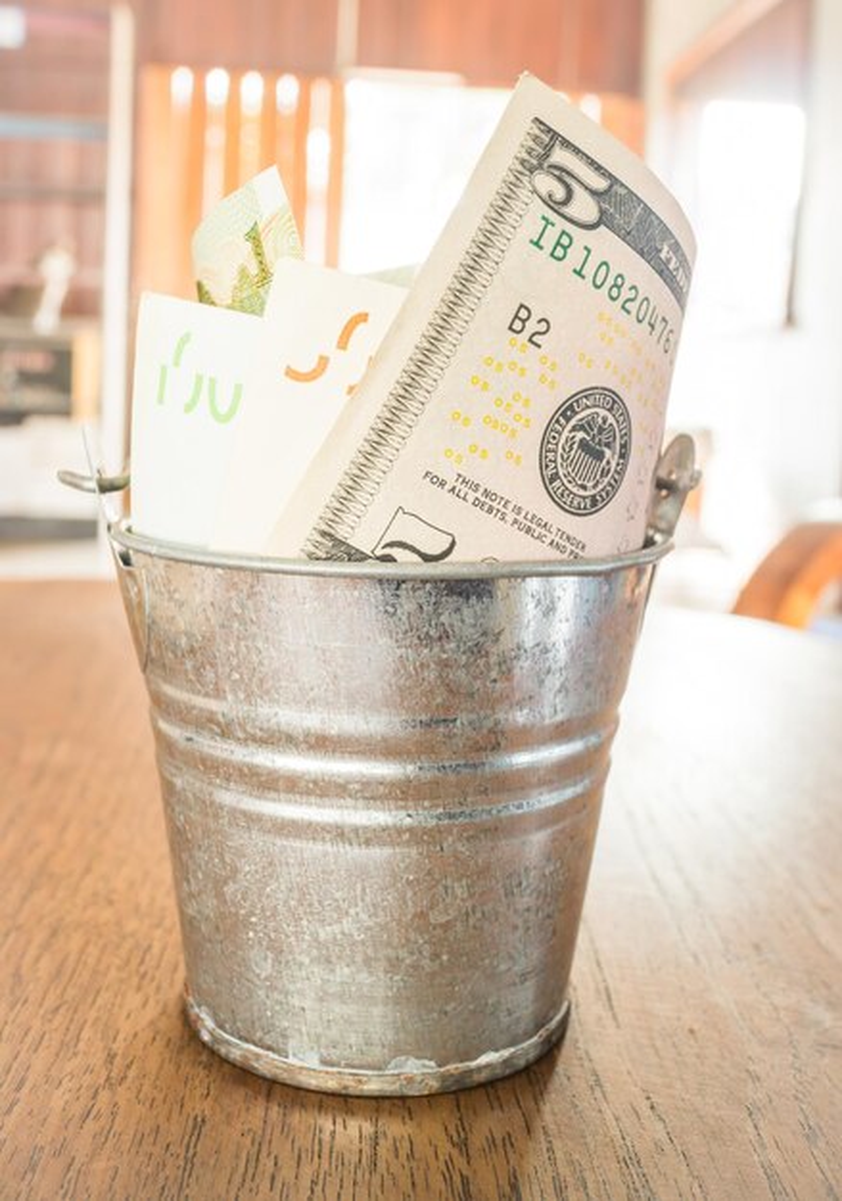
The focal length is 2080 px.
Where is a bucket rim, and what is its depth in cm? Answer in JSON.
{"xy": [376, 568], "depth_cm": 26.1}
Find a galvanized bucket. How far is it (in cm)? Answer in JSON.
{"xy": [380, 800], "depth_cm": 27.5}
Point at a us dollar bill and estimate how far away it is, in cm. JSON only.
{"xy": [516, 365], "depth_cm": 26.4}
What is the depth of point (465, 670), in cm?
27.0
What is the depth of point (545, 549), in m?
0.273
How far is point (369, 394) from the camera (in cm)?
26.0
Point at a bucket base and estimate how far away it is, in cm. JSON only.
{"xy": [376, 1081], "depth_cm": 27.8}
